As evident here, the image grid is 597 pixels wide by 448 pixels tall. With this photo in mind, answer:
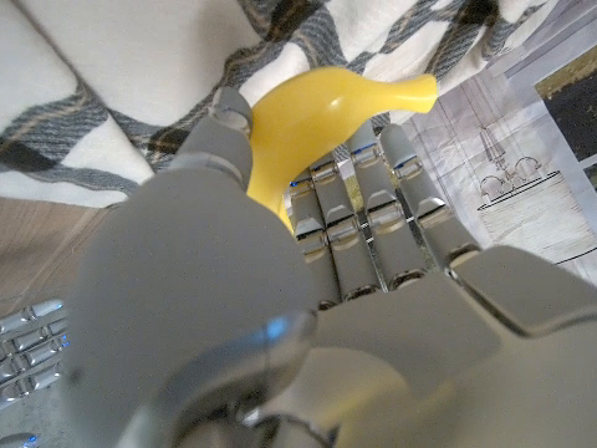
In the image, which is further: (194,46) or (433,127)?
(433,127)

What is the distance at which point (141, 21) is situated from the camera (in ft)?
0.586

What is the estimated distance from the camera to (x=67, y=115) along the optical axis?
8.26 inches

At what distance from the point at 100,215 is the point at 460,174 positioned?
0.530 meters

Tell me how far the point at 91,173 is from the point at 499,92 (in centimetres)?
52.1

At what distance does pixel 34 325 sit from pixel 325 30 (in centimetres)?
41.5

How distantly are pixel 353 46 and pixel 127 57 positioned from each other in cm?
16.1

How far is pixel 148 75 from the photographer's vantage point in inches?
8.42

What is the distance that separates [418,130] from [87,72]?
0.441 metres

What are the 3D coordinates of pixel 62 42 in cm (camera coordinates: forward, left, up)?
(17.3, 12.9, 9.2)

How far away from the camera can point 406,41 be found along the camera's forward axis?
27.4 centimetres

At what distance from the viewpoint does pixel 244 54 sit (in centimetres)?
21.9

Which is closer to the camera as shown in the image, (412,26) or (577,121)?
(412,26)

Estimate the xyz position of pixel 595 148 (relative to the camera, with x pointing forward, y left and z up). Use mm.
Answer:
(326, -395, 93)

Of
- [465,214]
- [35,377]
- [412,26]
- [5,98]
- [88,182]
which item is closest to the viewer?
[5,98]

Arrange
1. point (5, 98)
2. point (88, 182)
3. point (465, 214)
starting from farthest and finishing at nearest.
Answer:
1. point (465, 214)
2. point (88, 182)
3. point (5, 98)

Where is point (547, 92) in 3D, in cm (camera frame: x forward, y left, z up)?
(35.6, -35.3, 17.1)

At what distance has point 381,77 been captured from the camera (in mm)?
307

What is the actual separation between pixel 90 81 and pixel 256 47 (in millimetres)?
113

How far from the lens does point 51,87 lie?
0.188 meters

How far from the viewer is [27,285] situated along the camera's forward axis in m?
0.526

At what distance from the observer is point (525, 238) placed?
1.234 feet

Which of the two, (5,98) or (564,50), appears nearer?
(5,98)
